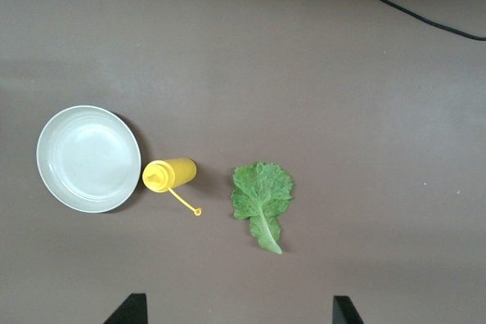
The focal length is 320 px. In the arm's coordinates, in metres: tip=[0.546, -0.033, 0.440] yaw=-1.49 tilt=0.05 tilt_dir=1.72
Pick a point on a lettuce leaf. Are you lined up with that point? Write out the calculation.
Lettuce leaf: pixel (262, 196)
Spot straight below the gripper: (267, 192)
Offset right in the image: about -0.009 m
Offset up in the image: about -0.007 m
Image right, in the arm's axes = (cos(yaw), sin(yaw)) = (cos(-1.49), sin(-1.49)) = (0.081, -0.997)
Image up, in the arm's axes = (-sin(yaw), cos(yaw)) = (0.997, 0.081)
Move = offset right * image right + offset up * image up = -0.009 * (0.081, -0.997) + (-0.007) * (0.997, 0.081) = (-0.008, 0.008) m
Goal = tip + move = (0.546, -0.033) + (-0.008, 0.008) = (0.538, -0.025) m
Length of the move = sqrt((-0.008)^2 + 0.008^2) = 0.011 m
Lined up (within 0.02 m)? 0.011 < 0.02, so yes
